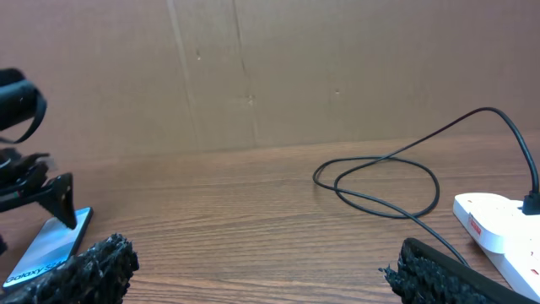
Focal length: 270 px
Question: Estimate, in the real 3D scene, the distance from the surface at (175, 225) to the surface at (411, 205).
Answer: about 13.7 inches

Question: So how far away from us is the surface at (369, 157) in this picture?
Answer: about 20.7 inches

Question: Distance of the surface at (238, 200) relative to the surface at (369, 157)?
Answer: about 10.4 inches

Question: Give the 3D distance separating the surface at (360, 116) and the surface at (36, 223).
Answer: about 26.0 inches

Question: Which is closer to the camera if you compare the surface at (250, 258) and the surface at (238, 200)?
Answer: the surface at (250, 258)

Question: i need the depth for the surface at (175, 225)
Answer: about 16.7 inches

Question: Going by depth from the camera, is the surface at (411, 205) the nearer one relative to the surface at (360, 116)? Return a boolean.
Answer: true

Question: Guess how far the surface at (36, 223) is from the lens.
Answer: about 19.5 inches

